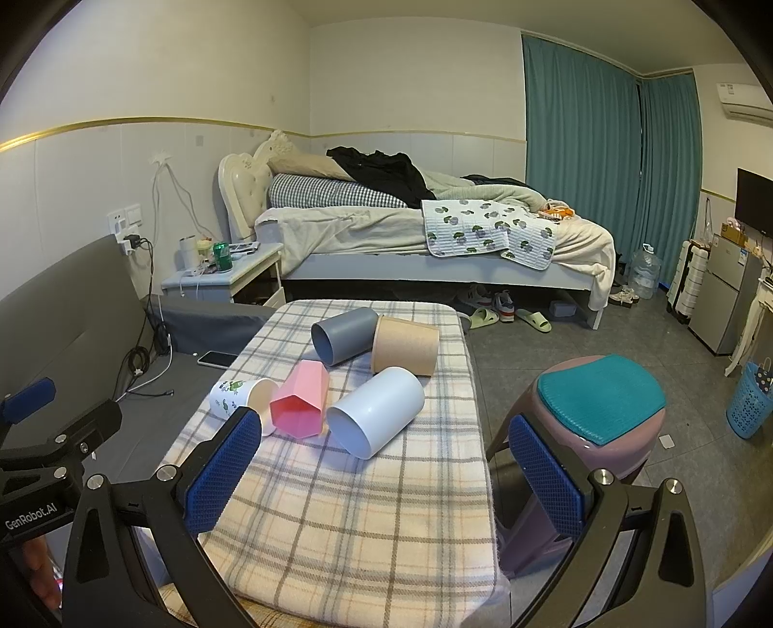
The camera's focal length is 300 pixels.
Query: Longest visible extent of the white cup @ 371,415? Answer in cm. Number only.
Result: 11.6
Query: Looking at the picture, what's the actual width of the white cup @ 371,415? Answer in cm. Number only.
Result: 6.6
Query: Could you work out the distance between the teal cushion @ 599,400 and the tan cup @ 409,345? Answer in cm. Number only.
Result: 36.4
